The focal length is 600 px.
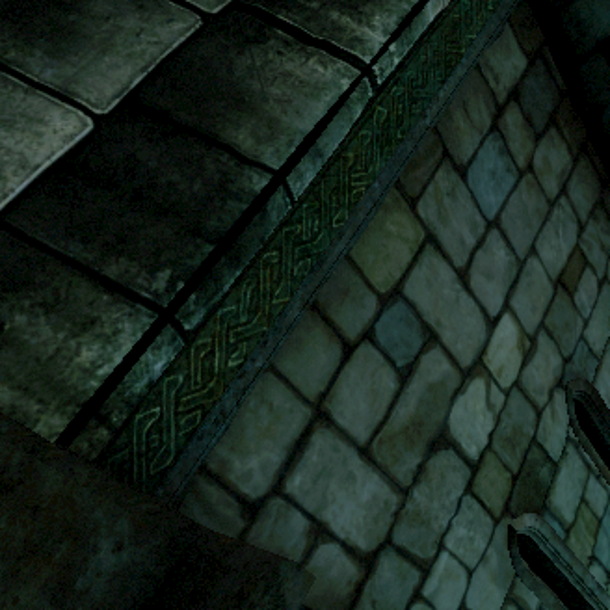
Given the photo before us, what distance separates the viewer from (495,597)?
9.39ft

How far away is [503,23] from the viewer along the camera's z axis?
3242mm

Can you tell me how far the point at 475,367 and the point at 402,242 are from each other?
76 centimetres

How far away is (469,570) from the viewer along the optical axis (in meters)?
2.77

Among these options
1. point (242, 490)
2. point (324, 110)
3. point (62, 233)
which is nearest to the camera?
point (62, 233)

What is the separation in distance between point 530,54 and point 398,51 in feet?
4.54

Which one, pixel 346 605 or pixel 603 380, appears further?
pixel 603 380

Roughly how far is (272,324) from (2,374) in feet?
2.58

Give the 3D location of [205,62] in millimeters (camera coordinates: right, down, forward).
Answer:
(-338, -843, 2309)

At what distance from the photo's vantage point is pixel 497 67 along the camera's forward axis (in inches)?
129

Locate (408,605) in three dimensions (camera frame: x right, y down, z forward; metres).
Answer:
(0.47, 1.37, 2.51)

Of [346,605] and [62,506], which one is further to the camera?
[346,605]

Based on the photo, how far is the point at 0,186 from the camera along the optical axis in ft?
6.40

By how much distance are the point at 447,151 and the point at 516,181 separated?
0.58 meters

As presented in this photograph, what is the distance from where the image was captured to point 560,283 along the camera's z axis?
3.51 m

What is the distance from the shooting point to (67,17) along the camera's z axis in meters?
2.37

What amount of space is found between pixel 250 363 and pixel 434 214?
131 centimetres

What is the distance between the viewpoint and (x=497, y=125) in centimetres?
322

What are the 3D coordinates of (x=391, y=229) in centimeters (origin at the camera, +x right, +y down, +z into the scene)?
(39, -32, 267)

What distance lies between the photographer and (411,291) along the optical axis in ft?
8.93

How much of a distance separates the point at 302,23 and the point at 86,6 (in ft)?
2.54

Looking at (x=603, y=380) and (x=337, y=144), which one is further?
(x=603, y=380)

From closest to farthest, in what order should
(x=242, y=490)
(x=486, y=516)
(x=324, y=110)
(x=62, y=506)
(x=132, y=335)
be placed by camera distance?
(x=62, y=506)
(x=132, y=335)
(x=242, y=490)
(x=324, y=110)
(x=486, y=516)
